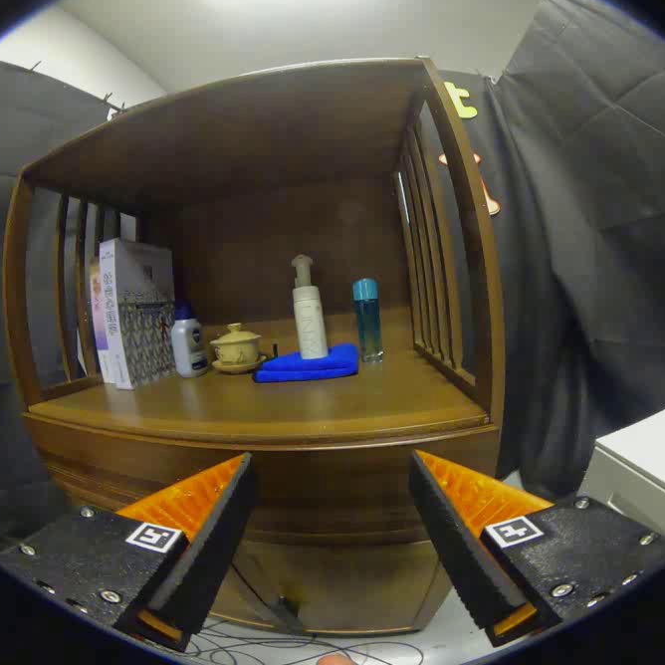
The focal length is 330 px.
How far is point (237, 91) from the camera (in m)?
0.246
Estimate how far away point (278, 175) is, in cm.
51.0
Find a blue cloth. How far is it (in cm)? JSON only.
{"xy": [290, 367], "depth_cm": 42.6}
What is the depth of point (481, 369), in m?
0.234
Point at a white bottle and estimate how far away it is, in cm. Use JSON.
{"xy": [307, 308], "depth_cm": 50.3}
